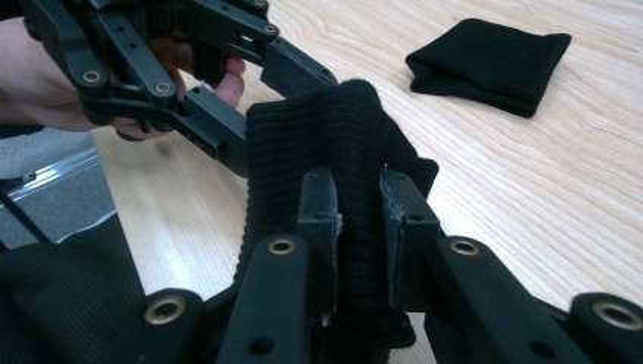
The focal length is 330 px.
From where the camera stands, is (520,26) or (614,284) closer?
(614,284)

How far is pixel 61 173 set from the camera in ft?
3.963

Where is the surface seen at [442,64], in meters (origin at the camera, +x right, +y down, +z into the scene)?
(0.094, -0.091, 0.254)

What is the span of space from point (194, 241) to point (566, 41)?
0.999 ft

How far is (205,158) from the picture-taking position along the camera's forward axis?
0.818 ft

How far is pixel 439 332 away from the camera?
0.066 m

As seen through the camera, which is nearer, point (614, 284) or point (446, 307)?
point (446, 307)

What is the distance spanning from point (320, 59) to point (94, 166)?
123.8 centimetres

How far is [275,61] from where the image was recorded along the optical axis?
0.517 feet

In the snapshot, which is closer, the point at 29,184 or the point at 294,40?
the point at 294,40

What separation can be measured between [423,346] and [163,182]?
0.200 metres

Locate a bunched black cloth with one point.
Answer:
(319, 143)

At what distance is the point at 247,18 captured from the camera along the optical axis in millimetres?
154

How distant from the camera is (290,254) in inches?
2.68

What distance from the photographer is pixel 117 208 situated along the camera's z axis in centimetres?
23.0

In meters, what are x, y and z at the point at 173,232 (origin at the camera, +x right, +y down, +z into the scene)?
(-0.095, 0.033, 0.213)

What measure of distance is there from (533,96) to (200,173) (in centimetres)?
24.3

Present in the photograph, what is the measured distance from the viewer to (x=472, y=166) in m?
0.221
